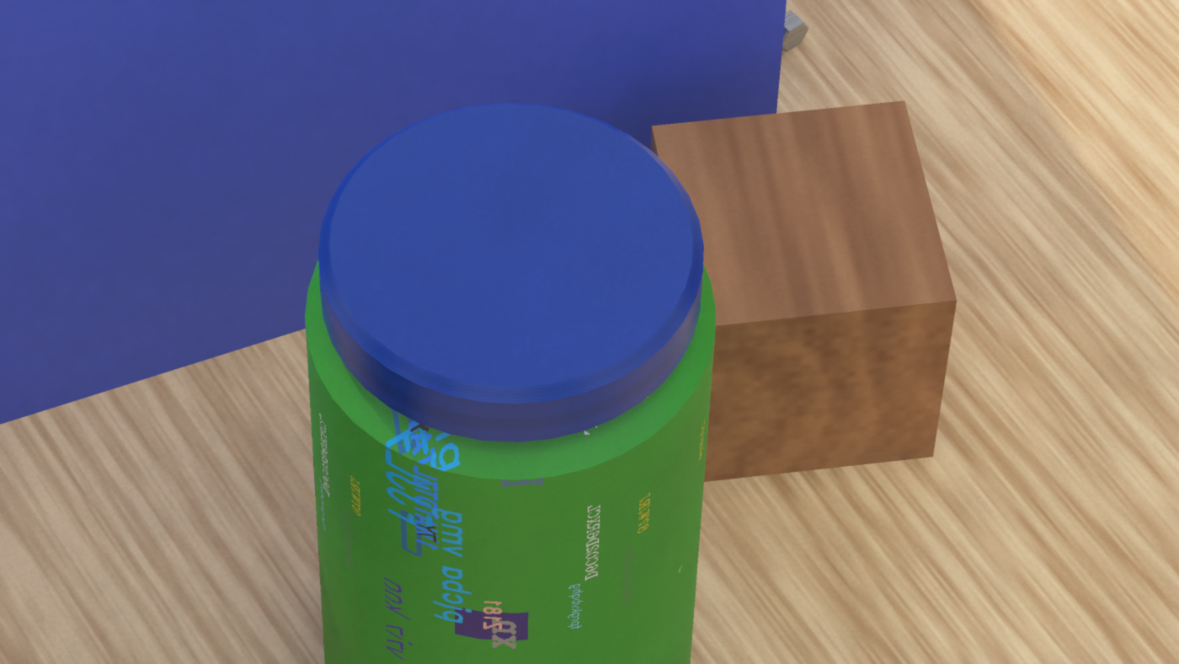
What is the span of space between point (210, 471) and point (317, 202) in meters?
0.06

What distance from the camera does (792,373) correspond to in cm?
81.8

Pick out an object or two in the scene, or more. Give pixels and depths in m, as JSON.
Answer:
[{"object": "block", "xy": [817, 287], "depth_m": 0.808}]

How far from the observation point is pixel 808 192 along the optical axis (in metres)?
0.82

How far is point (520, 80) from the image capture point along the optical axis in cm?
83.2

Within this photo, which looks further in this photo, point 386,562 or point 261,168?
point 261,168

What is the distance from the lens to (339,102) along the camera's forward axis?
0.81m

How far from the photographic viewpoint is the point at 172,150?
804 mm

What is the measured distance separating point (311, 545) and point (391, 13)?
0.12 m

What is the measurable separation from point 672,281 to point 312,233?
0.568 feet

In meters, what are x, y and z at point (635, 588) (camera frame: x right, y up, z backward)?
(0.008, -0.047, -0.726)

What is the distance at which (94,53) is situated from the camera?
0.77 meters

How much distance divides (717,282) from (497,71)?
6.6 cm

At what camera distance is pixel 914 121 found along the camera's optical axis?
2.976 feet

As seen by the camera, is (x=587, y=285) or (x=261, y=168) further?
(x=261, y=168)

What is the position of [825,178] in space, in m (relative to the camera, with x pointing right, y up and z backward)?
(0.049, 0.032, -0.826)

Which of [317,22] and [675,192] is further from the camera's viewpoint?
[317,22]

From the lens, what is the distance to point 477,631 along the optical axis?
2.370 ft
